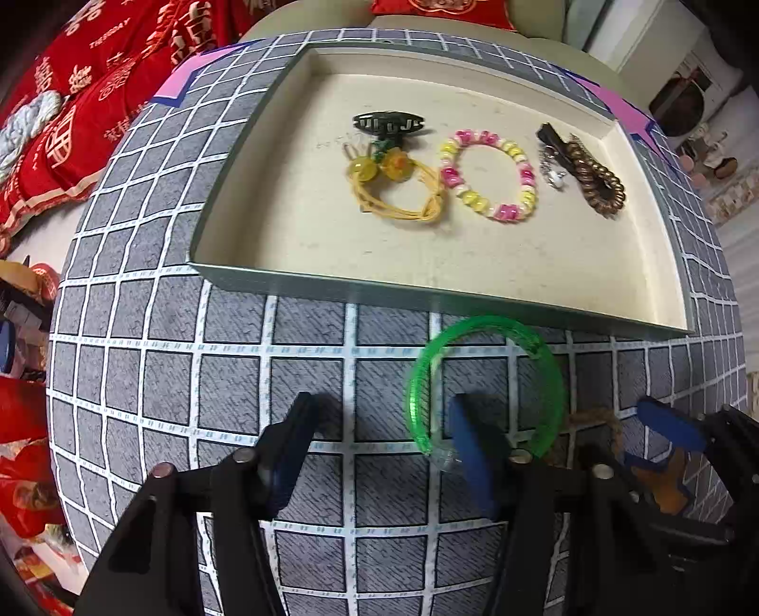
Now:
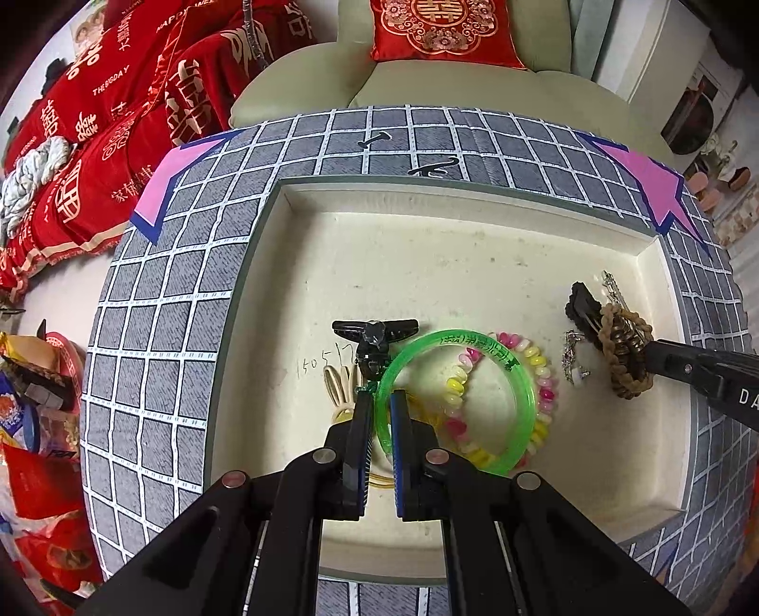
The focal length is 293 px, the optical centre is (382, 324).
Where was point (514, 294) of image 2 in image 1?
[494, 125]
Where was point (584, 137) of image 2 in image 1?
[559, 69]
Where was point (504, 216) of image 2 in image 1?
[484, 84]
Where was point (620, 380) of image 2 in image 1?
[592, 196]
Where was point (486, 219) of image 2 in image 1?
[470, 85]
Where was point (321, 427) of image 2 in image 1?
[329, 184]
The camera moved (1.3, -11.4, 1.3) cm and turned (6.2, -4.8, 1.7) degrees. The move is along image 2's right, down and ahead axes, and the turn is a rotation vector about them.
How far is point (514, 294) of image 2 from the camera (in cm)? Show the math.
Same point in image 1: (494, 125)
Lens distortion: too large to triangulate
Depth by eye ≈ 16.4 cm
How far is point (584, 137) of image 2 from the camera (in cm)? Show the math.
Same point in image 1: (559, 69)
Lens distortion: too large to triangulate
Depth by eye ≈ 23.2 cm
